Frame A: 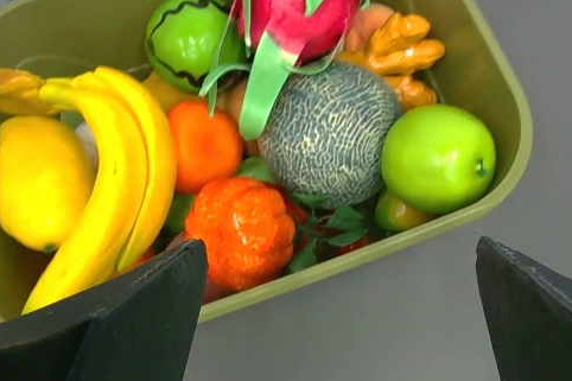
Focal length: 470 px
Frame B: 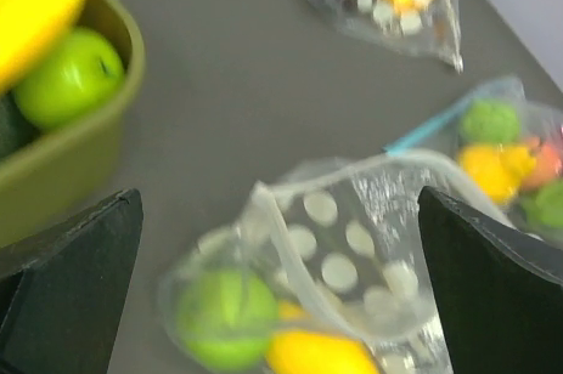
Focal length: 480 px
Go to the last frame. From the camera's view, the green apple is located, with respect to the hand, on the left.
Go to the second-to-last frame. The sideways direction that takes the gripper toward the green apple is right.
